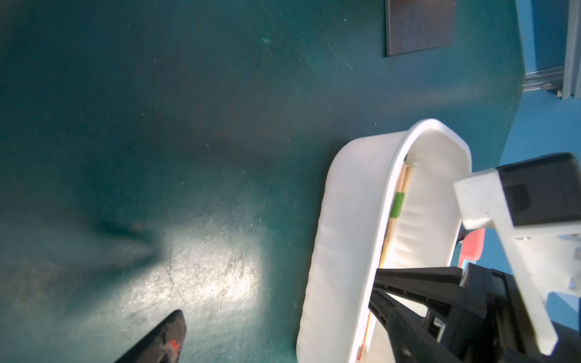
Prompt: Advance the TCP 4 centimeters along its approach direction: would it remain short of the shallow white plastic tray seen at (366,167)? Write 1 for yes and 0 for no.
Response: 1

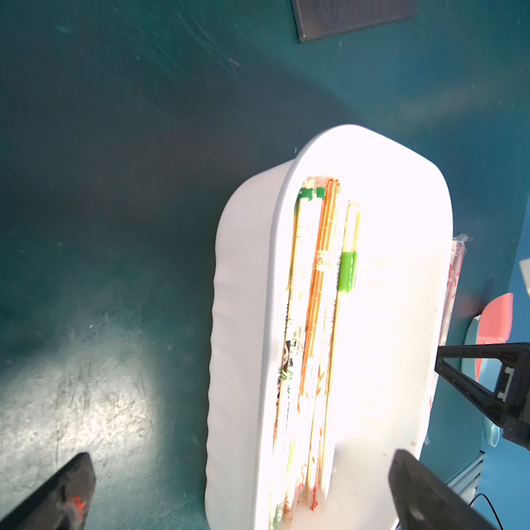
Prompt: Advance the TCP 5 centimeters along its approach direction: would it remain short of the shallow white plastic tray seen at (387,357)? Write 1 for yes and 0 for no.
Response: 1

